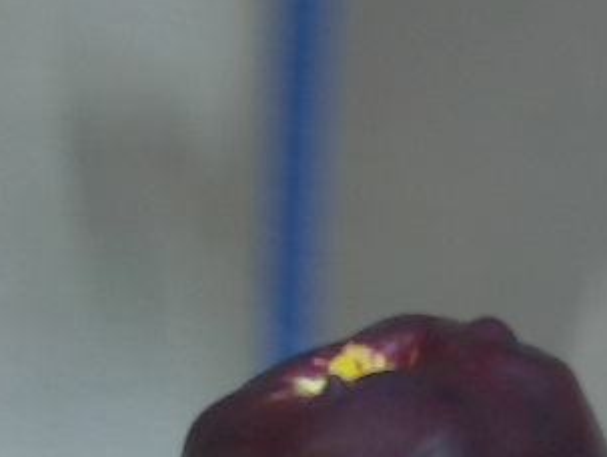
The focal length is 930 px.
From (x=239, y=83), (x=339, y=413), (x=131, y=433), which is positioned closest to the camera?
(x=339, y=413)

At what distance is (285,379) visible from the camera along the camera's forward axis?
5.73 inches

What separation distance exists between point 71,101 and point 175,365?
0.064 meters

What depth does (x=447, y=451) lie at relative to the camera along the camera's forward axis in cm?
13.1

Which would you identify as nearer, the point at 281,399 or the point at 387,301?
the point at 281,399

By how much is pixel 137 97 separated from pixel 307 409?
86 mm

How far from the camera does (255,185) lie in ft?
0.659

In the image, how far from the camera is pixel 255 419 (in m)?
0.140

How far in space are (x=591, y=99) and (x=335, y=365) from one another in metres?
0.091

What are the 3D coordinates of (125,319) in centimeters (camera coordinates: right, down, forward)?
(-4.0, 2.1, 21.1)

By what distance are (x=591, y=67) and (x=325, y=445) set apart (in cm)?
10.6

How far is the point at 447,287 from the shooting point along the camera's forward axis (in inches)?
8.20

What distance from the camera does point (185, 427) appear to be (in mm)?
220

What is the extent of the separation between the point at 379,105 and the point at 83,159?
2.53 inches

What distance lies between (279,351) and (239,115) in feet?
0.181

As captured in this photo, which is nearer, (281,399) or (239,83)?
(281,399)

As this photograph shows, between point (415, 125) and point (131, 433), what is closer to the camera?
point (415, 125)

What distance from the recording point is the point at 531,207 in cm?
20.3

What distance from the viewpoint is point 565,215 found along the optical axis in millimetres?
204

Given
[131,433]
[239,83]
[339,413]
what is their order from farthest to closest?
[131,433] > [239,83] > [339,413]

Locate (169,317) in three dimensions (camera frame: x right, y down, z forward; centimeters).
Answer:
(-3.0, 2.0, 21.0)

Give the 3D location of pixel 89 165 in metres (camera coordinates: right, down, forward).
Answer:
(-0.046, -0.013, 0.201)

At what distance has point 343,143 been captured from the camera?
19.8 cm
